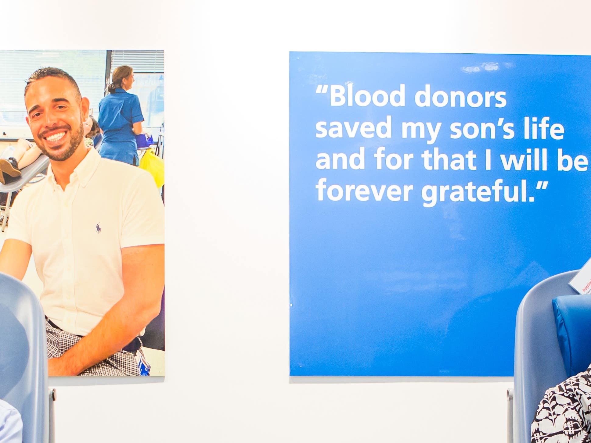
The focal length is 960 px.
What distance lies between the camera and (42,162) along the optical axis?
9.27 ft

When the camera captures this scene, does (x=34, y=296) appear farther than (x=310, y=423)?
No

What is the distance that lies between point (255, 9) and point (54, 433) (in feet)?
4.55

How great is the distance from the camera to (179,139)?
2.88 metres

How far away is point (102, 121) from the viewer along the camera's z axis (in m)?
2.85

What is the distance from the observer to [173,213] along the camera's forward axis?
2859 millimetres

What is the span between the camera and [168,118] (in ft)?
9.44

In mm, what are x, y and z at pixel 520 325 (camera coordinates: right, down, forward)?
(520, 243, 2205)

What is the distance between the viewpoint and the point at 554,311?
7.53 ft

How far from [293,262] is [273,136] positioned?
1.26 feet

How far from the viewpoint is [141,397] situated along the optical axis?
2815 millimetres

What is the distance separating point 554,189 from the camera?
290 cm

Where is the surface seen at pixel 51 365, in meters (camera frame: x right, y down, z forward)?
(-0.72, 0.43, 2.78)

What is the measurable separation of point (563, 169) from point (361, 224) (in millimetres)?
633

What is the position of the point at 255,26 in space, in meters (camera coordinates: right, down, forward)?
(-0.12, -0.58, 2.91)

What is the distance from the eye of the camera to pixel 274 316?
2853mm

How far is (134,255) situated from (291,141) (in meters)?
0.58

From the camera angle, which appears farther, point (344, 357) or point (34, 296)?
point (344, 357)

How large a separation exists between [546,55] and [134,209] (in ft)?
4.34

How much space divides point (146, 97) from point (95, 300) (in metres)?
0.62

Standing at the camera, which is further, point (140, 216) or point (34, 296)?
point (140, 216)
